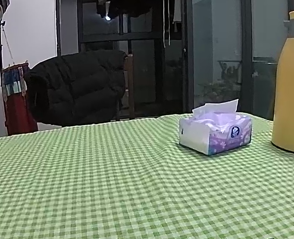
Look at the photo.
<question>Tell me if the tissue box located at (215, 132) is nearer to the camera than 100 centimetres. Answer yes or no.</question>
<answer>Yes</answer>
<question>Tell me if the point at (73, 108) is nearer to the camera than 200 centimetres. Answer yes or no.</question>
<answer>Yes</answer>
<question>Tell me if the point at (159, 142) is nearer to the camera than 30 centimetres. Answer yes or no.</question>
<answer>No</answer>
